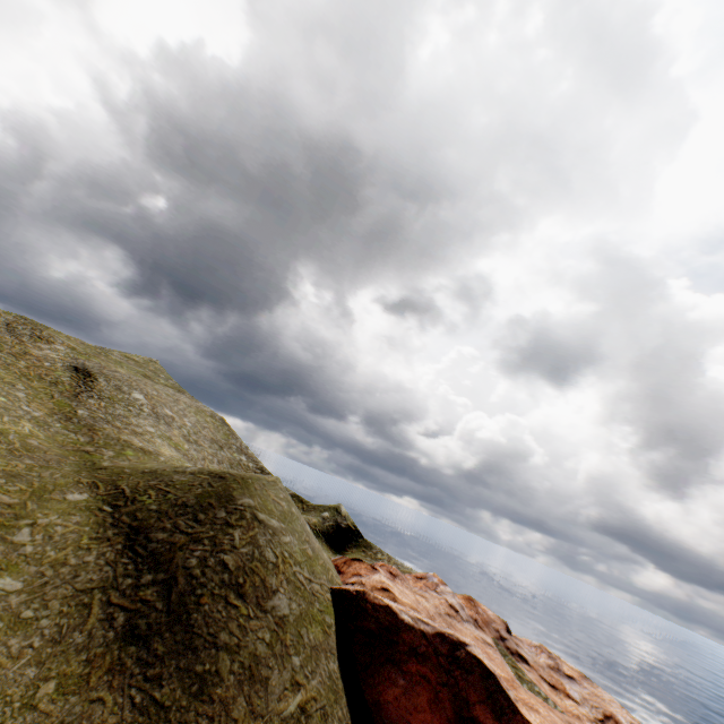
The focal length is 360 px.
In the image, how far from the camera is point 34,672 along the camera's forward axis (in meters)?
13.9

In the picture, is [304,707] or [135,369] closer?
[304,707]

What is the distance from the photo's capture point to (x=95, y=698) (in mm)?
13984

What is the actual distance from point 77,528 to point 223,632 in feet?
33.1

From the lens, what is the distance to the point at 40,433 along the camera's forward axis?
96.9ft

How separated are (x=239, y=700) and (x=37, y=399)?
34077 mm

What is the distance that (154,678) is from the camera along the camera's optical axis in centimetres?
1526

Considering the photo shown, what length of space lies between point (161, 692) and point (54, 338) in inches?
2150

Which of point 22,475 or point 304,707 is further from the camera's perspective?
point 22,475

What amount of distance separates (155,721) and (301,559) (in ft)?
37.9

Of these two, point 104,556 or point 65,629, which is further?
point 104,556

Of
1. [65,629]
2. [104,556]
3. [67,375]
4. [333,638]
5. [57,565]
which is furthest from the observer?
[67,375]

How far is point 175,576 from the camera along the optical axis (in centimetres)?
1903

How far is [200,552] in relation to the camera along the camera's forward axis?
67.8 feet

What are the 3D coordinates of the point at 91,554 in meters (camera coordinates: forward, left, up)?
(18.84, 14.10, -10.04)

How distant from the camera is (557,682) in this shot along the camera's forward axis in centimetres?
3594

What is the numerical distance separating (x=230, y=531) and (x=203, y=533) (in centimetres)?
160

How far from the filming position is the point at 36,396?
1400 inches

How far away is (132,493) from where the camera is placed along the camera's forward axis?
24.2m

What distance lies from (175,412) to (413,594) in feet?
134

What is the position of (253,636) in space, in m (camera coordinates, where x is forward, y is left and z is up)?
(18.56, 5.54, -14.07)

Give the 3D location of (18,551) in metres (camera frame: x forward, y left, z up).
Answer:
(17.67, 16.76, -9.25)

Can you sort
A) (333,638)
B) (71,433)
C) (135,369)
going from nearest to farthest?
(333,638) → (71,433) → (135,369)
